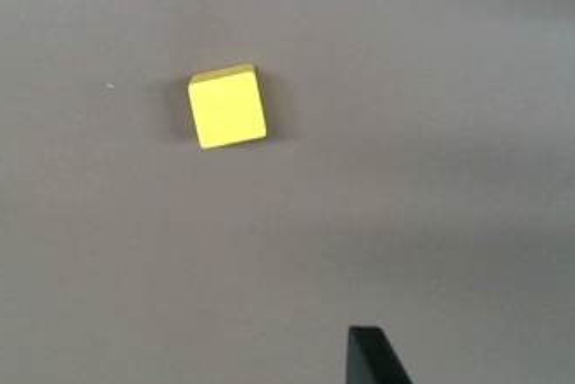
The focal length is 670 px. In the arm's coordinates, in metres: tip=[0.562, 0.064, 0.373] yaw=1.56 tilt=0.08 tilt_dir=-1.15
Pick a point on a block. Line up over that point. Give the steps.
Block: at (227, 111)
Going straight down, the gripper lands at: (212, 115)
Error right in the picture ≈ 0.011 m
Error up in the picture ≈ 0.003 m
Picture right, in the arm's axes = (cos(yaw), sin(yaw)) = (cos(1.56), sin(1.56)) = (0.011, 1.000)
Picture up, in the arm's axes = (-sin(yaw), cos(yaw)) = (-1.000, 0.011)
Move = error right · picture right + error up · picture up = 0.011 · (0.011, 1.000) + 0.003 · (-1.000, 0.011) = (-0.003, 0.011) m
Target = tip + move = (0.562, 0.064) + (-0.003, 0.011) = (0.559, 0.075) m
Length of the move = √((-0.003)² + 0.011²) = 0.011 m
Lined up already (within 0.02 m)? 0.011 < 0.02, so yes
